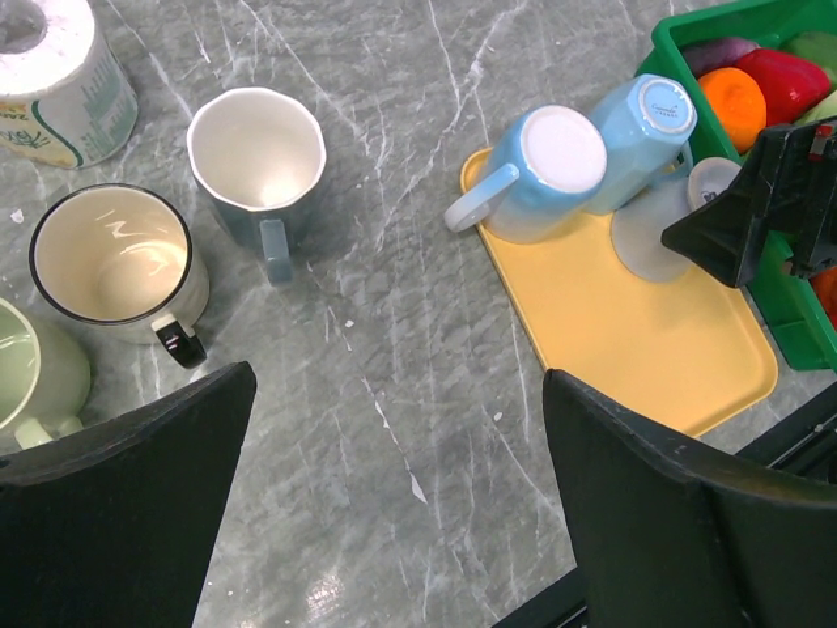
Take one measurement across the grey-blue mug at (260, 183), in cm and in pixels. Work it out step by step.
Physical size ≈ 7.8 cm
Edges: (216, 211), (324, 144)
Apparent size = sqrt((324 - 216)^2 + (211 - 144)^2) = 127 px
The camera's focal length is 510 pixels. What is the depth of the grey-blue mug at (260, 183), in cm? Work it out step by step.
Distance = focal length * physical size / apparent size = 510 * 7.8 / 127 = 31.3 cm
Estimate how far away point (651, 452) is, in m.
0.085
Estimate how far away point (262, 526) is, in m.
0.364
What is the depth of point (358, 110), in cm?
45.7
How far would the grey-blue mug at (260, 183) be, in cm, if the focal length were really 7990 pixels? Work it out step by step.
Distance = focal length * physical size / apparent size = 7990 * 7.8 / 127 = 490.7 cm
